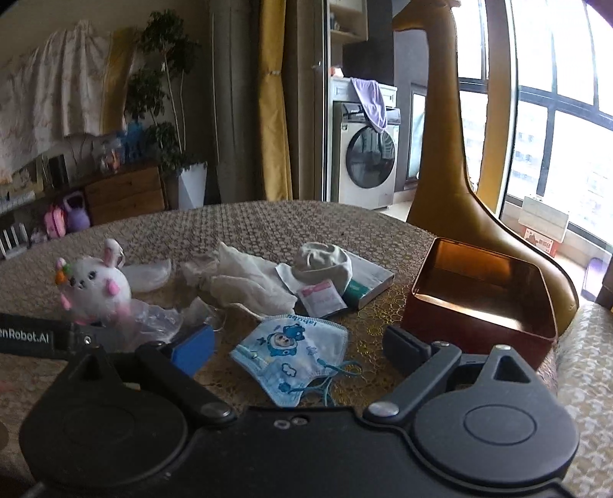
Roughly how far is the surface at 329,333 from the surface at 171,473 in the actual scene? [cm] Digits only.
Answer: 27.0
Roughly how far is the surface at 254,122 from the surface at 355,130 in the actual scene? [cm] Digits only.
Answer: 68.0
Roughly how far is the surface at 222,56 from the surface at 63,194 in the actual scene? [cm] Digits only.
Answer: 134.6
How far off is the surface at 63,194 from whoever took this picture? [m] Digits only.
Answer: 1.317
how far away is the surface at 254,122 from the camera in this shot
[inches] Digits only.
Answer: 64.1
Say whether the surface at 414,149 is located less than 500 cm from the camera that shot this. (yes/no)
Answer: yes
